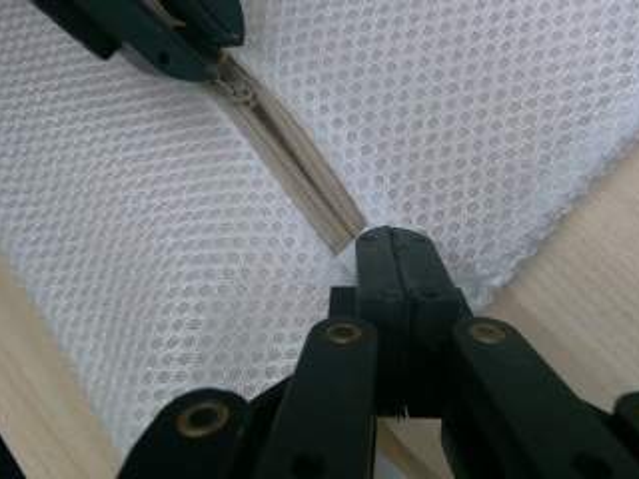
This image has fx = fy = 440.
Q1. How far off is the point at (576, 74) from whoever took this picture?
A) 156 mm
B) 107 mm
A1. B)

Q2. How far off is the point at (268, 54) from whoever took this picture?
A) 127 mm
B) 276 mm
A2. A)

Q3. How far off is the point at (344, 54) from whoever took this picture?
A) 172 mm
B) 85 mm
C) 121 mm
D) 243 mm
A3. C)

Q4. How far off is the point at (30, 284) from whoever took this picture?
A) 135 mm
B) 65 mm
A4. A)

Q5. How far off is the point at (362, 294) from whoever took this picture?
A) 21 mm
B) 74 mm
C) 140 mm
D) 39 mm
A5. B)

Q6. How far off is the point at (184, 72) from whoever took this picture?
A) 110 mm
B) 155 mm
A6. A)

